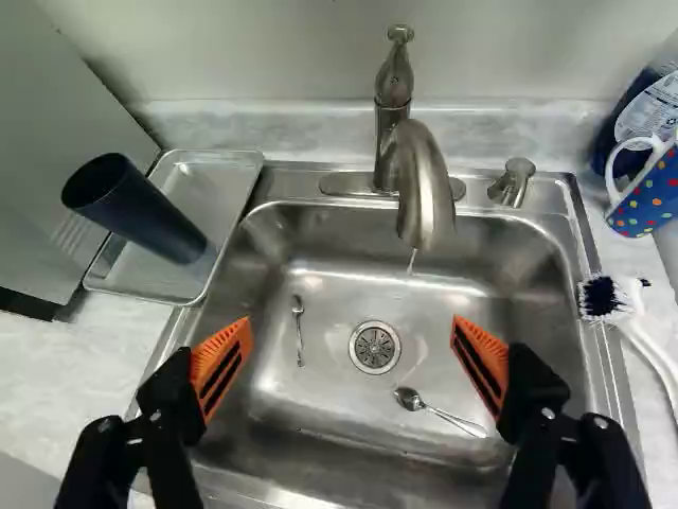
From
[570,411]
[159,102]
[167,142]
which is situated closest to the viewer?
[570,411]

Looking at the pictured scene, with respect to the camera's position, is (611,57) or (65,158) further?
(65,158)

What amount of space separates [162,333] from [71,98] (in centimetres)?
38.4

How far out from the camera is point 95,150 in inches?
16.23

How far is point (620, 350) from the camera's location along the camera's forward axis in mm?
308

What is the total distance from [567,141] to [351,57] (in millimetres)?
376

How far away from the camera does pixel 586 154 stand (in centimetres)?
41.7

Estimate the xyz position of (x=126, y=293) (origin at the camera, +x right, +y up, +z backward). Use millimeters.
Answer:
(-367, -48, -413)

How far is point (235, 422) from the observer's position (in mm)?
441

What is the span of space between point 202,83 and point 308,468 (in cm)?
65.9

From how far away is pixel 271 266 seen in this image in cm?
57.5

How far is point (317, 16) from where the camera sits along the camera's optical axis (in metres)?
0.344

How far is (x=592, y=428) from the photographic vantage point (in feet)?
0.318

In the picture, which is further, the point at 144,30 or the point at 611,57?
the point at 144,30

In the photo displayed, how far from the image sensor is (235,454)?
1.175 ft

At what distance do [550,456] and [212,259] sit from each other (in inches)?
18.44

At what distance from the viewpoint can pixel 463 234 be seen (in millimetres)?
461

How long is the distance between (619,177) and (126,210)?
0.706 metres

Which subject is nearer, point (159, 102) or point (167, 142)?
point (159, 102)

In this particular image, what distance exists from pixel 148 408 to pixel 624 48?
603mm

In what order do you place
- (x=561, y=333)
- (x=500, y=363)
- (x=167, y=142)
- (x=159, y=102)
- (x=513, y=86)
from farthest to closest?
(x=167, y=142) > (x=159, y=102) > (x=513, y=86) > (x=561, y=333) > (x=500, y=363)

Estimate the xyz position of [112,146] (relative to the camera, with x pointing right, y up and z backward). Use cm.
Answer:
(-41.6, 20.7, -43.7)

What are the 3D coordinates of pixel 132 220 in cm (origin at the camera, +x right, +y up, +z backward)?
(-27.7, 5.7, -32.2)
